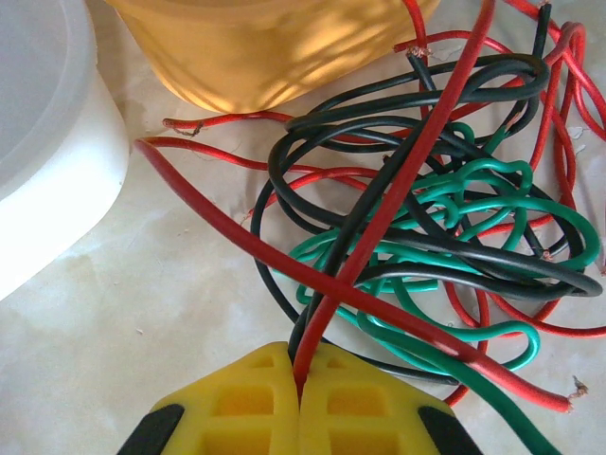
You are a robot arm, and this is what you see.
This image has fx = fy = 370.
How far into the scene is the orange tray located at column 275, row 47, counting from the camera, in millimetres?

118

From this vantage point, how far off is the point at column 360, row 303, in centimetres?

6.5

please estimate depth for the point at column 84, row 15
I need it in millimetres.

98

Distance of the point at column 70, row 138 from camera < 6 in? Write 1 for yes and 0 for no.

1

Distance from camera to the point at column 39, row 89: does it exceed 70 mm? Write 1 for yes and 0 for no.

1

